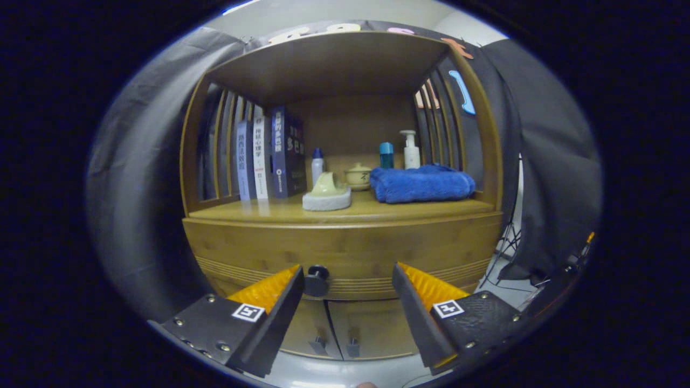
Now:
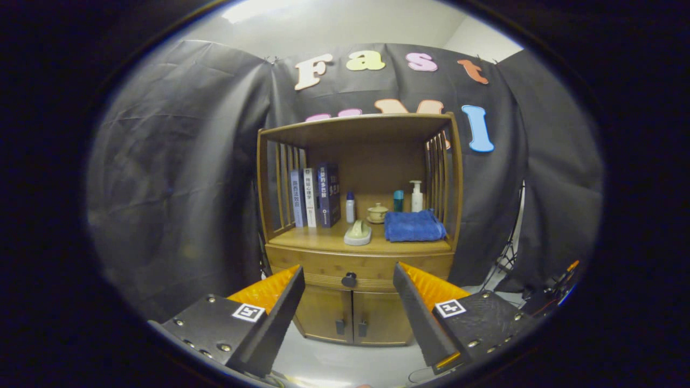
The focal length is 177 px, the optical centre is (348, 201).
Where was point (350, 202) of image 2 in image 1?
[318, 162]
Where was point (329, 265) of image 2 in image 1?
[275, 253]
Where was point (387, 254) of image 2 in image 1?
[384, 221]
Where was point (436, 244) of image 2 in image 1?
[466, 202]
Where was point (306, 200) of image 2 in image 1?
[255, 158]
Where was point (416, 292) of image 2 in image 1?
on the gripper
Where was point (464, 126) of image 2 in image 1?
[454, 89]
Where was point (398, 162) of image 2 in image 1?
[381, 115]
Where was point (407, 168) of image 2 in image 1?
[394, 124]
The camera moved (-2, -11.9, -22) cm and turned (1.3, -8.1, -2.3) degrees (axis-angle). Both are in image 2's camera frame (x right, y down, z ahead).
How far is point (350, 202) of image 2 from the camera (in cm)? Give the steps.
Same point in image 1: (318, 162)
Lens distortion: too large to triangulate
Depth ≈ 68.9 cm
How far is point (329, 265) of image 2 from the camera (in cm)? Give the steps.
Same point in image 1: (275, 253)
Lens distortion: too large to triangulate
Depth ≈ 44.6 cm
